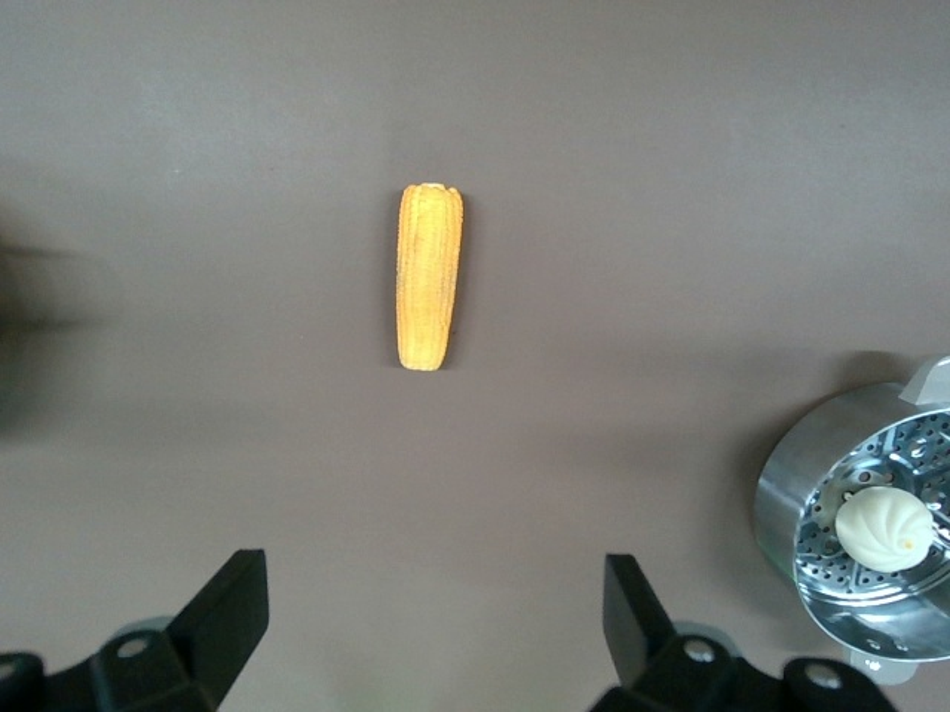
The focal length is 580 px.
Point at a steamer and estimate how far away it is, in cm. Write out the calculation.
Location: (870, 540)
Edge pixels: (852, 392), (852, 647)
Span in pixels = 647 − 392 = 255 px
Physical span ≈ 24.0 cm
Distance = focal length × physical span / span in pixels = 580 × 24.0 / 255 = 54.6 cm
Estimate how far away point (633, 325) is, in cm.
51.6
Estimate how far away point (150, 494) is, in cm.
56.1
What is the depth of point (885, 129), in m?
0.47
